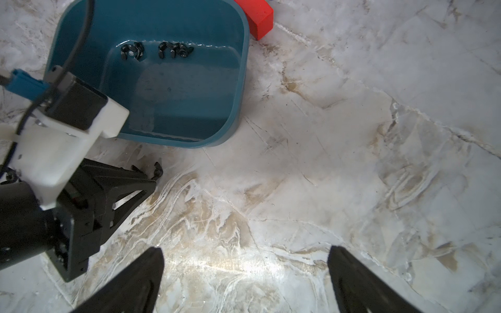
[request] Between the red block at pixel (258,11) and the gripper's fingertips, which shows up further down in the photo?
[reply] In the photo, the gripper's fingertips appear further down.
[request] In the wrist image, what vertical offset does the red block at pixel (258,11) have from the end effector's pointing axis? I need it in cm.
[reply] The red block at pixel (258,11) is 14.2 cm up.
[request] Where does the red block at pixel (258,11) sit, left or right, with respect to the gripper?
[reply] Going by the photo, right.
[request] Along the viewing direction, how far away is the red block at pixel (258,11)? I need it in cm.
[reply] I'd say 22.6 cm.
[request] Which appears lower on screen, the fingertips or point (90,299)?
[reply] In the photo, point (90,299) appears lower than the fingertips.
